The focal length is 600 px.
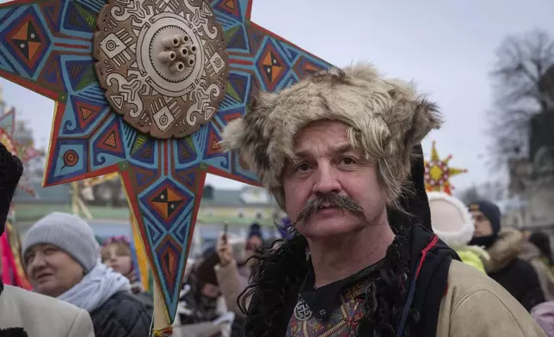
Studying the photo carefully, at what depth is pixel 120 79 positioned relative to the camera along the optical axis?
218 cm

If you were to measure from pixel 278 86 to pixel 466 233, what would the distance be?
1.56 m

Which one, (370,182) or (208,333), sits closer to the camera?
(370,182)

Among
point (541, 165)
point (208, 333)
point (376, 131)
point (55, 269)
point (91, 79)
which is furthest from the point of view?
point (541, 165)

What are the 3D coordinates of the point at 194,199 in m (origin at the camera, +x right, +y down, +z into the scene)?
(-0.32, 0.12, 2.38)

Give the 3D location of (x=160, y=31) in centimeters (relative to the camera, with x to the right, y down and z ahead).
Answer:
(-43, -51, 224)

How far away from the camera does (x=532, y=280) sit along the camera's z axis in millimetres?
4383

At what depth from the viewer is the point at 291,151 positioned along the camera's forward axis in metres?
1.80

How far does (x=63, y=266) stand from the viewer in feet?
10.3

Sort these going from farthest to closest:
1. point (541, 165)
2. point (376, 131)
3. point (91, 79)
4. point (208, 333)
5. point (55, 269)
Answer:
point (541, 165), point (208, 333), point (55, 269), point (91, 79), point (376, 131)

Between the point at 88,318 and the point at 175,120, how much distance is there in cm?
78

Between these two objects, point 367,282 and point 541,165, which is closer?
point 367,282

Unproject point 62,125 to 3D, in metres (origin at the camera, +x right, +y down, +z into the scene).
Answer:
(-0.74, -0.15, 2.07)

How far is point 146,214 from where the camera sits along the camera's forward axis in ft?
7.38

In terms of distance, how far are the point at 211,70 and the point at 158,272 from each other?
0.82 metres

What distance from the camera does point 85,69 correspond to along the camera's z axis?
212cm

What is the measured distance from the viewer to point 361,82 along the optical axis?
6.07ft

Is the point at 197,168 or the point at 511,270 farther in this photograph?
the point at 511,270

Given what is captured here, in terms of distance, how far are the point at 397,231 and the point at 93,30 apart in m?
1.27

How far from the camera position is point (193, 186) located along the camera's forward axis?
237cm

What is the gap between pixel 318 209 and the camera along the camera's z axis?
1.75m

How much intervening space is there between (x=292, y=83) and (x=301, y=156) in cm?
89

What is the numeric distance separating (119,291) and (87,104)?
4.67ft
